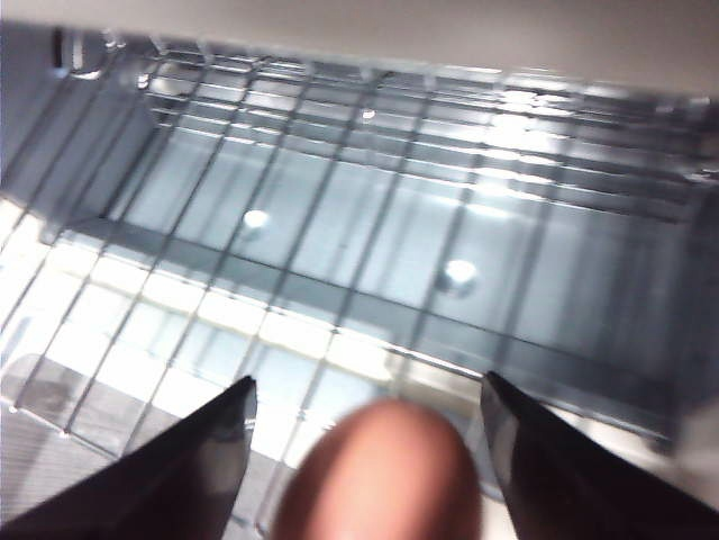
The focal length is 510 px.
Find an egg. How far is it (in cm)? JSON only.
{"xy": [382, 474], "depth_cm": 10.6}
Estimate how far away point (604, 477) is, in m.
0.08
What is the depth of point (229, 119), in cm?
26.8
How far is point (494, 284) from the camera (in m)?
0.21
